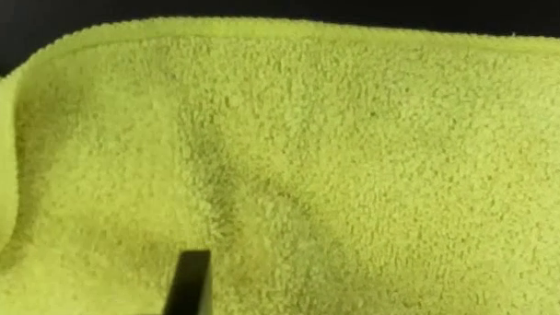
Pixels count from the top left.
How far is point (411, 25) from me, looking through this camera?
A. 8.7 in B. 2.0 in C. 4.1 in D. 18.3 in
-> A
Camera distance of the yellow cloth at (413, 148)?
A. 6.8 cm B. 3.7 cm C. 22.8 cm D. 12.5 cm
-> C
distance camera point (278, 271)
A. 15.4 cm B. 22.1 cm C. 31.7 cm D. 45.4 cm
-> B
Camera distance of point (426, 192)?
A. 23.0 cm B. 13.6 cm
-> A
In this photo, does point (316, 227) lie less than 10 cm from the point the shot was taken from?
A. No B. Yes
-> A
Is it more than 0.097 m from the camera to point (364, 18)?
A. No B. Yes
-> B
